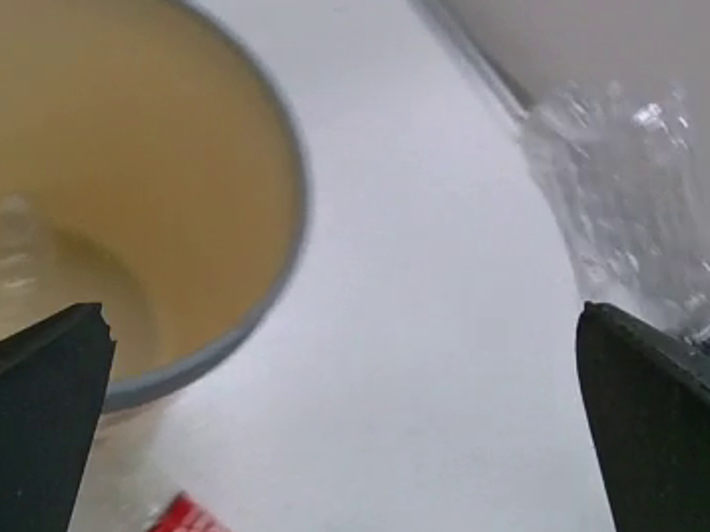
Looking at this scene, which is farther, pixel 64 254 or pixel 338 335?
pixel 338 335

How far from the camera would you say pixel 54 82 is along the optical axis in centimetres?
45.3

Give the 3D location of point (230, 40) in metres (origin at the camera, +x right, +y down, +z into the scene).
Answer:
(-0.066, -0.120, 0.412)

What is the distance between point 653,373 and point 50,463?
0.093 meters

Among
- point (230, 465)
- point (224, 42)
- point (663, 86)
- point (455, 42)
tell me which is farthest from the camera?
point (455, 42)

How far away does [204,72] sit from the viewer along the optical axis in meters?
0.426

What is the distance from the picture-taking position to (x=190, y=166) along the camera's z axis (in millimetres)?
466

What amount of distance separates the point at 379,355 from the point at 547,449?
17.1 centimetres

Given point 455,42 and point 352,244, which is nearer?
point 352,244

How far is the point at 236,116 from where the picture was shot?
424mm

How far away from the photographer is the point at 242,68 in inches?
16.27

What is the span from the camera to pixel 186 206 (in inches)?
19.17

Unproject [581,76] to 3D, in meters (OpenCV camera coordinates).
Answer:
(0.250, -0.209, 0.848)

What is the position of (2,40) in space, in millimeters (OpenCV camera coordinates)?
(-190, -122, 419)

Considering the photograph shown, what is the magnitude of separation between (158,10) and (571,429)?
50.1 cm

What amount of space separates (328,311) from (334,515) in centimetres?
16.3

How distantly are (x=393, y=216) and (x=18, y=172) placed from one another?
13.17 inches

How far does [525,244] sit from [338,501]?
0.331 metres

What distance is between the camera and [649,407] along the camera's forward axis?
0.113m

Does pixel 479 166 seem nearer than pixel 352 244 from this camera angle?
No

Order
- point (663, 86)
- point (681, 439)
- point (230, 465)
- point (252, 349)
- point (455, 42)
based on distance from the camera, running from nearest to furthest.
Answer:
point (681, 439) < point (230, 465) < point (252, 349) < point (663, 86) < point (455, 42)

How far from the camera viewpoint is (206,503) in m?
0.548

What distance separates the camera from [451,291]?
2.347ft
